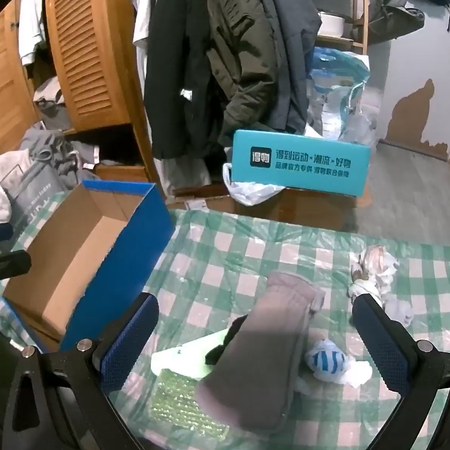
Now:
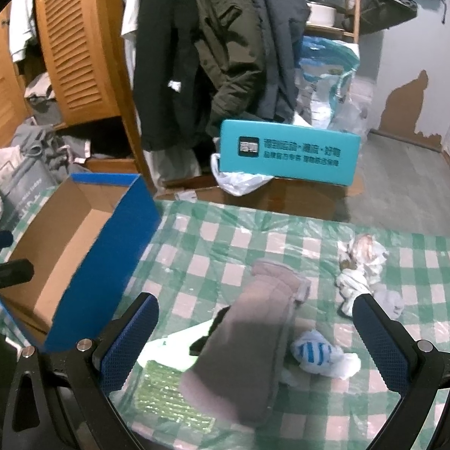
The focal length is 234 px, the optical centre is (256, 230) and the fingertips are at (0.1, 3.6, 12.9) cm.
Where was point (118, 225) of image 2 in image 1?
[132, 234]
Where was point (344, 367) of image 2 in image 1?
[356, 375]
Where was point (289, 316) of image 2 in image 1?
[304, 326]
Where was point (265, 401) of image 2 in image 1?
[280, 408]
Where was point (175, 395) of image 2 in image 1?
[190, 403]
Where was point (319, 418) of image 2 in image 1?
[331, 425]
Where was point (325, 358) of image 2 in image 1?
[338, 366]
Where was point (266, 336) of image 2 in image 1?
[282, 346]
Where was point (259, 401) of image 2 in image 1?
[273, 409]
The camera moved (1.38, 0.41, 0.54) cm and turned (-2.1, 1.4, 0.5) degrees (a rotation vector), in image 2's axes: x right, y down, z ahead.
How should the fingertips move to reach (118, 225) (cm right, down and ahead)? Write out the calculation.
Same point in image 1: (132, 234)
Lens distortion: too large to triangulate
Depth ~ 29.6 cm
Right of the camera ~ -20.0 cm
Down from the camera ~ -0.7 cm
From the fingertips = (right, down, depth) - fingertips = (-20.0, -0.7, 29.6) - (0.1, 3.6, 12.9) = (-20.1, -4.3, 16.7) cm
Between the fingers? no
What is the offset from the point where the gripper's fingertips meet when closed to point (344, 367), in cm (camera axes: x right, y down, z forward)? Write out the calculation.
Same point in image 1: (356, 375)
Lens distortion: too large to triangulate
Depth ~ 23.6 cm
Right of the camera ~ 10.8 cm
Down from the camera ~ 16.8 cm
From the fingertips = (right, down, depth) - fingertips = (10.8, 16.8, 23.6) - (0.1, 3.6, 12.9) = (10.7, 13.2, 10.7) cm
Between the fingers? no
